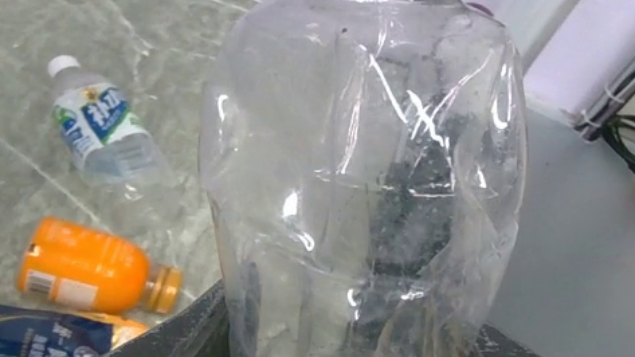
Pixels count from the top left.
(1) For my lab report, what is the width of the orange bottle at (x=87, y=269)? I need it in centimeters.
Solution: From the image, the width of the orange bottle at (x=87, y=269) is estimated at 6.1 cm.
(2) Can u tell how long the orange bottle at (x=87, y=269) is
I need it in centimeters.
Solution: Lengthwise, the orange bottle at (x=87, y=269) comes in at around 11.8 cm.
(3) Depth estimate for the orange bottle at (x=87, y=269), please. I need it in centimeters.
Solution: The orange bottle at (x=87, y=269) appears at a camera distance of 44.8 cm.
